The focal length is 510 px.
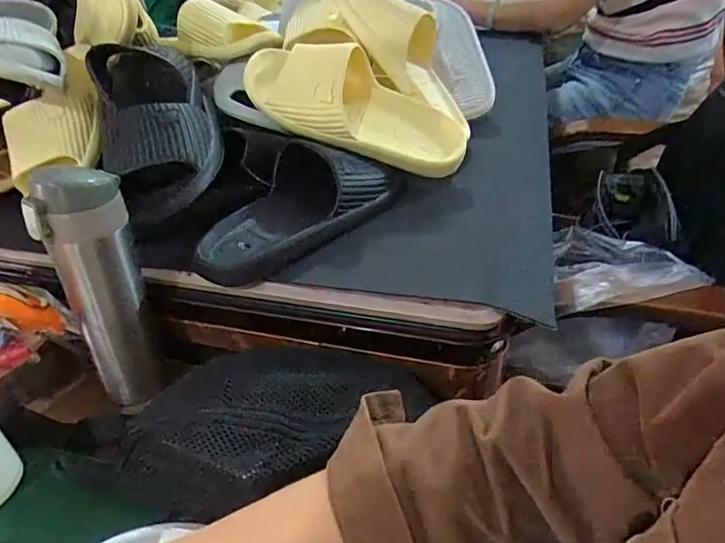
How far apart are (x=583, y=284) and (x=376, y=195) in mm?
305

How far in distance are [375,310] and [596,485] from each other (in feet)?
0.702

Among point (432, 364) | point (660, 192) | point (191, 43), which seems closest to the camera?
point (432, 364)

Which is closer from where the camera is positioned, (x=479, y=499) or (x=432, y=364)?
(x=479, y=499)

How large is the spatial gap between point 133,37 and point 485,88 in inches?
18.80

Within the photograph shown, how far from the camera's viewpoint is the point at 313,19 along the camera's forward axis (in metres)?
0.669

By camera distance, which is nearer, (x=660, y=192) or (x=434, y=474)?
(x=434, y=474)

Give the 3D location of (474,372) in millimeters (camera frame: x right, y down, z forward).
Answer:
(95, 87, 438)

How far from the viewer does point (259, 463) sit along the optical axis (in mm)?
356

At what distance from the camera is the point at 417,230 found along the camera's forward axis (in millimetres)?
581

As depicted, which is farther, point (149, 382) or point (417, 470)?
point (149, 382)

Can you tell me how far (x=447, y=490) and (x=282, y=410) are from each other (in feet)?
0.521

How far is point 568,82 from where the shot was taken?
4.031ft

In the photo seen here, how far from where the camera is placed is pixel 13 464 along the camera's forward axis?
416 mm

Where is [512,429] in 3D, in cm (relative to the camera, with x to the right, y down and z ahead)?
(7.9, 8.4, 27.2)

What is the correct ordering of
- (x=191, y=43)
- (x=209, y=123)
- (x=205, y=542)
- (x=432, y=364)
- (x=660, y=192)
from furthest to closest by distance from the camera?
(x=660, y=192), (x=191, y=43), (x=209, y=123), (x=432, y=364), (x=205, y=542)

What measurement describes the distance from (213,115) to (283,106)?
93mm

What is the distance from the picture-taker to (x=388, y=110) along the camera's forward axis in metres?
0.579

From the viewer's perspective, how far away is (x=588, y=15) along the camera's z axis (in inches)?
45.88

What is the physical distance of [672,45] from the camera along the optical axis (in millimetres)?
1159

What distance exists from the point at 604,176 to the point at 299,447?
90.8 centimetres

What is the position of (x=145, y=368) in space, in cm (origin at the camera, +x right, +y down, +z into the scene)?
(-20.5, 9.2, 47.4)

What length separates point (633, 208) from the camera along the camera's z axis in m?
0.924
